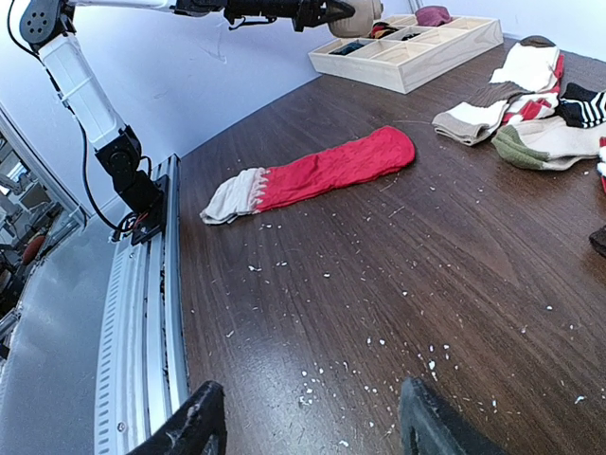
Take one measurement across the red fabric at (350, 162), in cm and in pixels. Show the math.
Real size ~ 18.5 cm
Opposite edges: (264, 194), (411, 141)
Size in pixels = sqrt((411 - 264)**2 + (194 - 141)**2) = 156 px
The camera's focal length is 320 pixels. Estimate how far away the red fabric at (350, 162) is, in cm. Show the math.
Depth = focal length * real size / size in pixels = 320 * 18.5 / 156 = 37.9 cm
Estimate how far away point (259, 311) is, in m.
0.28
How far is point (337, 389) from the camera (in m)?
0.20
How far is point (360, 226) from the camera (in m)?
0.30
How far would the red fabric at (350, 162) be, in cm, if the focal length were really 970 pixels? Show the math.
Depth = focal length * real size / size in pixels = 970 * 18.5 / 156 = 115.0 cm
